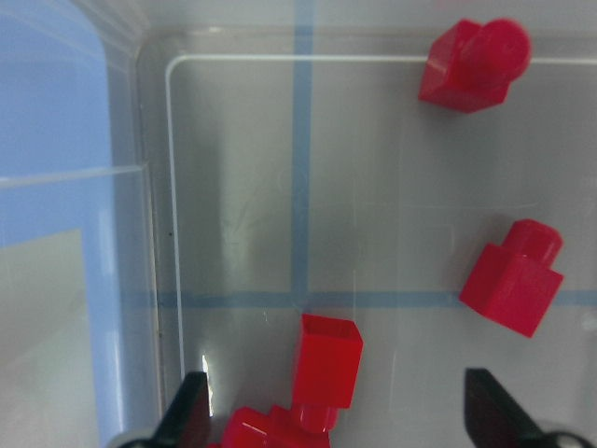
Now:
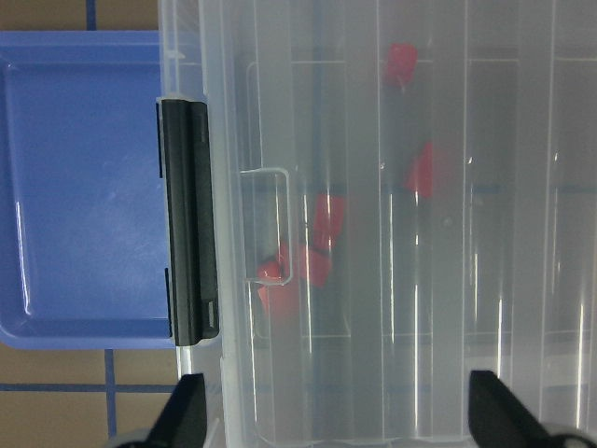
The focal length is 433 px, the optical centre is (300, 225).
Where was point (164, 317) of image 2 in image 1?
out of view
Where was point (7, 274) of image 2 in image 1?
out of view
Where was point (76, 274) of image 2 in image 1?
out of view
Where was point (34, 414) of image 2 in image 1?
out of view
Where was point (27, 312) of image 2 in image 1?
out of view
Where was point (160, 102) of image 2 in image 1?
out of view
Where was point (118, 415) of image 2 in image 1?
out of view
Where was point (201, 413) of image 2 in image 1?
on the gripper
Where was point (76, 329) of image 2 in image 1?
out of view
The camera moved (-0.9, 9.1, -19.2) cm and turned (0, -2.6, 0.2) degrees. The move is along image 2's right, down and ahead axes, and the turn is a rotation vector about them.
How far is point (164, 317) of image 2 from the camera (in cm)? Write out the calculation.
Same point in image 1: out of view, so can't triangulate
Depth ~ 49.9 cm
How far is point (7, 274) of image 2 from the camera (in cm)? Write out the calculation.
Same point in image 1: out of view, so can't triangulate
Depth ~ 47.5 cm
